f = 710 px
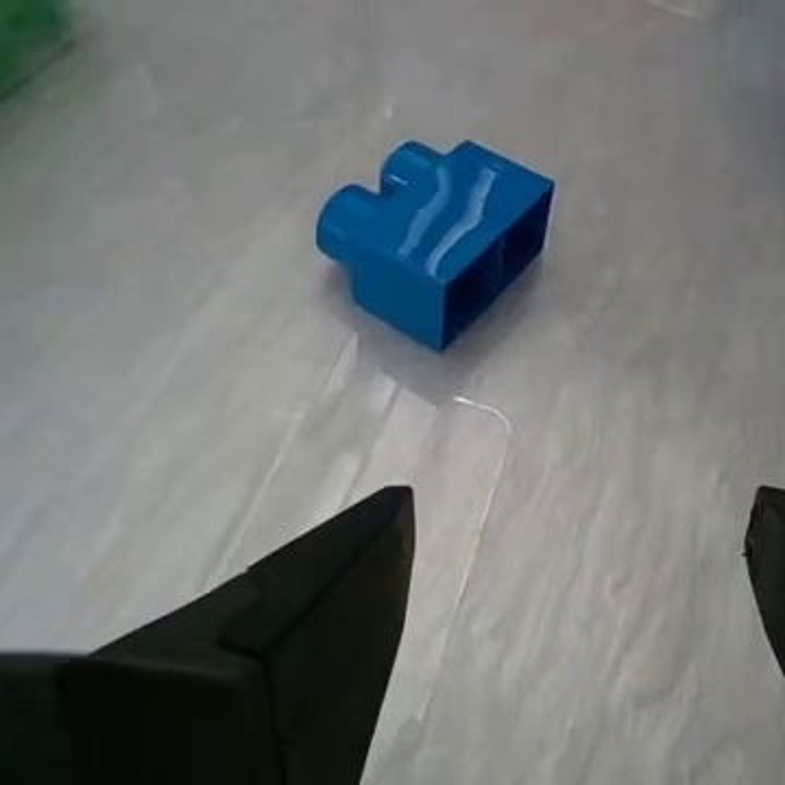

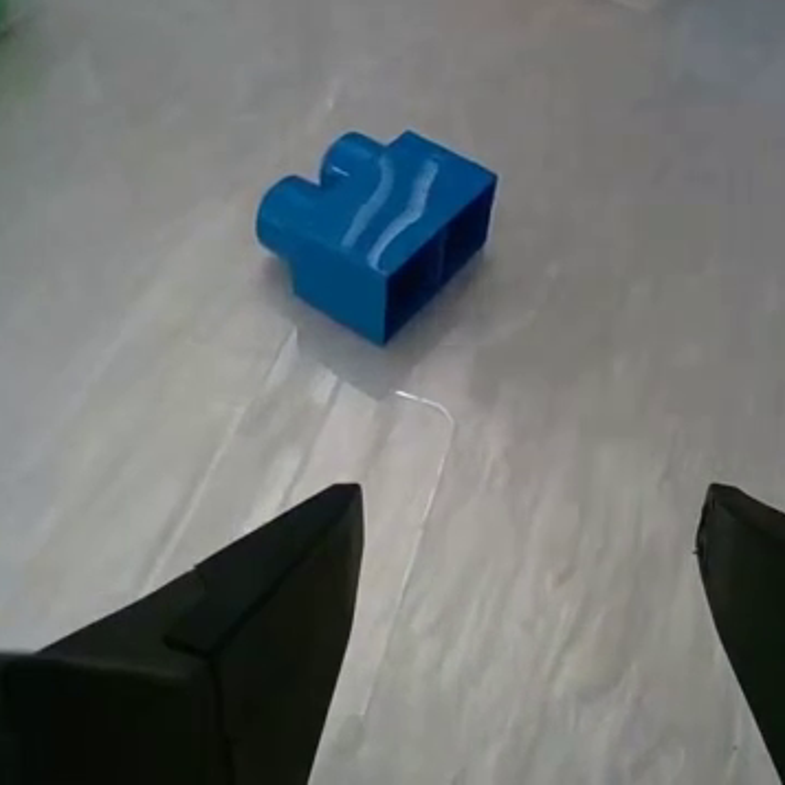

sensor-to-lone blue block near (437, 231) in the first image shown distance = 0.21 meters
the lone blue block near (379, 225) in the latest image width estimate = 0.07 meters
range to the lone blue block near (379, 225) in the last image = 0.21 meters
